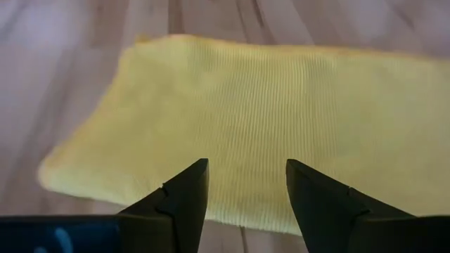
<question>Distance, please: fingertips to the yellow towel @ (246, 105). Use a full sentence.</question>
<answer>The yellow towel @ (246, 105) lies roughly 67 millimetres from the fingertips.</answer>
